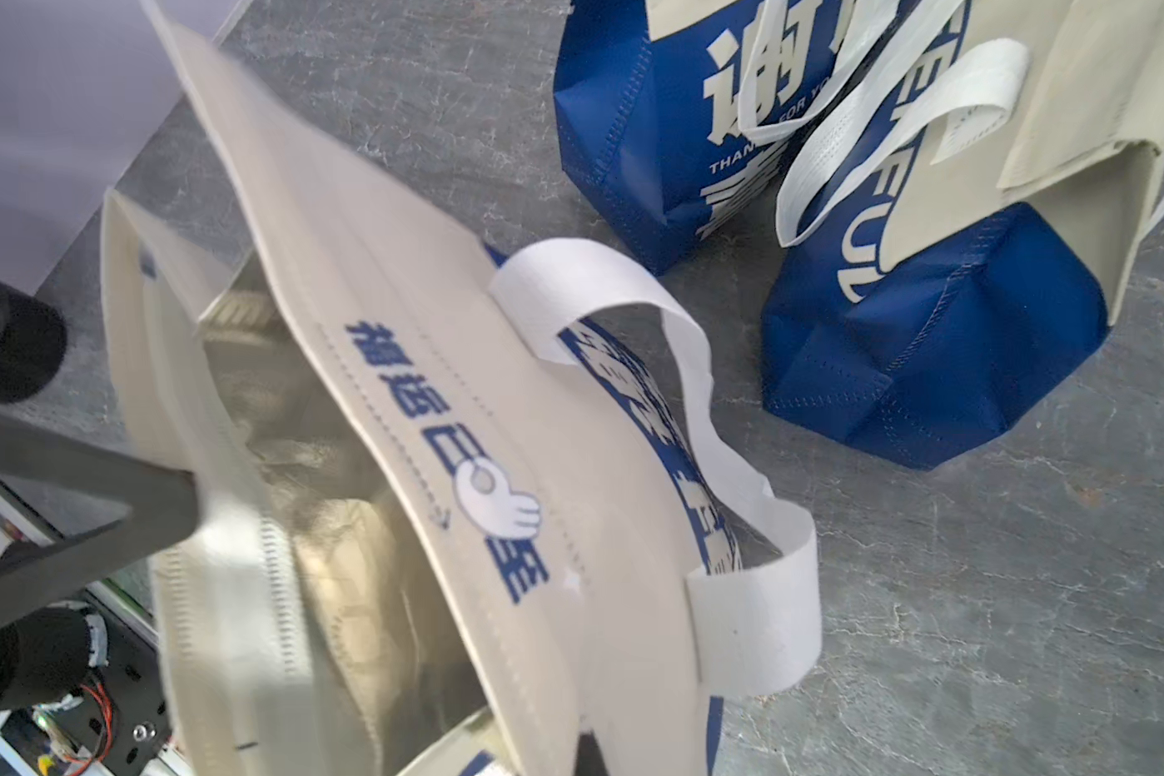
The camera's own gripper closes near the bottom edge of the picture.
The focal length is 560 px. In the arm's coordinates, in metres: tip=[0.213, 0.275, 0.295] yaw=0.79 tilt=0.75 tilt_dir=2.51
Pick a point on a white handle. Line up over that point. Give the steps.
White handle: pixel (598, 283)
Going straight down, the gripper lands at: (558, 774)
Offset right in the picture ≈ 0.007 m
Offset up in the picture ≈ 0.105 m
Picture right, in the arm's axes = (cos(yaw), sin(yaw)) = (cos(0.79), sin(0.79)) = (0.704, 0.710)
Picture up, in the arm's axes = (-sin(yaw), cos(yaw)) = (-0.710, 0.704)
Move = offset right · picture right + offset up · picture up = 0.007 · (0.704, 0.710) + 0.105 · (-0.710, 0.704) = (-0.070, 0.079) m
New position = tip + move = (0.213, 0.275) + (-0.070, 0.079) = (0.143, 0.354) m
Distance to move = √((-0.070)² + 0.079²) = 0.106 m
Lined up to begin with (within 0.02 m)? 0.106 ≥ 0.02, so no
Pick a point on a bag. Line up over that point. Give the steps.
Bag: pixel (992, 151)
Going straight down, the gripper lands at: (558, 774)
Offset right in the picture ≈ 0.135 m
Offset up in the picture ≈ 0.165 m
Picture right, in the arm's axes = (cos(yaw), sin(yaw)) = (cos(0.79), sin(0.79)) = (0.704, 0.710)
Picture up, in the arm's axes = (-sin(yaw), cos(yaw)) = (-0.710, 0.704)
Move = offset right · picture right + offset up · picture up = 0.135 · (0.704, 0.710) + 0.165 · (-0.710, 0.704) = (-0.022, 0.212) m
New position = tip + move = (0.213, 0.275) + (-0.022, 0.212) = (0.191, 0.487) m
Distance to move = √((-0.022)² + 0.212²) = 0.213 m
Lined up to begin with (within 0.02 m)? 0.213 ≥ 0.02, so no
